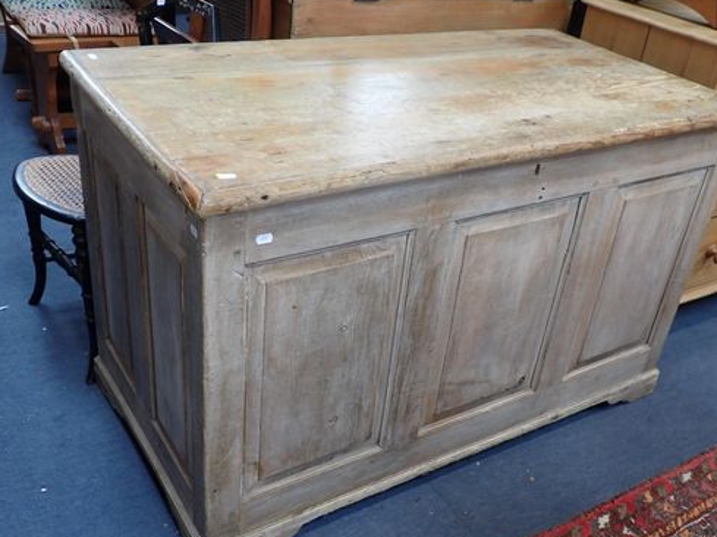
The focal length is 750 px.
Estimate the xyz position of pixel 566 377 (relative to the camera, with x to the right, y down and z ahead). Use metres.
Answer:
(0.52, 0.27, 1.83)

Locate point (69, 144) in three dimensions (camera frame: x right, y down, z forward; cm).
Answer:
(-121, -52, 319)

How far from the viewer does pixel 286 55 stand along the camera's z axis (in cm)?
163

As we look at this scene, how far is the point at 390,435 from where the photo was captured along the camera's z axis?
156cm

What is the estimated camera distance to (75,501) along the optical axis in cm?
159

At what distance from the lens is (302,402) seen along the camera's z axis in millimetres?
1383

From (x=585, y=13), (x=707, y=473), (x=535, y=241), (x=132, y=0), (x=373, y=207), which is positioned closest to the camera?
(x=373, y=207)

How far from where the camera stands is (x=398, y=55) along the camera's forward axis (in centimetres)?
172

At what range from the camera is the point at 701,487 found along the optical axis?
1.78m

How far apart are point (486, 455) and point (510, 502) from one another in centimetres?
15

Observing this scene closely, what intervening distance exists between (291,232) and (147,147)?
0.25m

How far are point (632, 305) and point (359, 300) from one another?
84 cm

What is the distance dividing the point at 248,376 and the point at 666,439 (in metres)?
1.23

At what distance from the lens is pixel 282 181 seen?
3.61ft

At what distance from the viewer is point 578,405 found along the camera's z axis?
6.28ft

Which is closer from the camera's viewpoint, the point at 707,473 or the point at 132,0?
the point at 707,473

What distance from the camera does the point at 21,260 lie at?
7.80 ft

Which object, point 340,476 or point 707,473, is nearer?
point 340,476

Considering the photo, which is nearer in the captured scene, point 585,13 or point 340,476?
point 340,476

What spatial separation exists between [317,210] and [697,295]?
156cm

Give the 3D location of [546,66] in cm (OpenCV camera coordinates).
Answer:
(44, -47, 176)

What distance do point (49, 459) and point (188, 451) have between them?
46 cm

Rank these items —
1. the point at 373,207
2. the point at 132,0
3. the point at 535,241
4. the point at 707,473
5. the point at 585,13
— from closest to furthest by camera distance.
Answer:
the point at 373,207 < the point at 535,241 < the point at 707,473 < the point at 585,13 < the point at 132,0
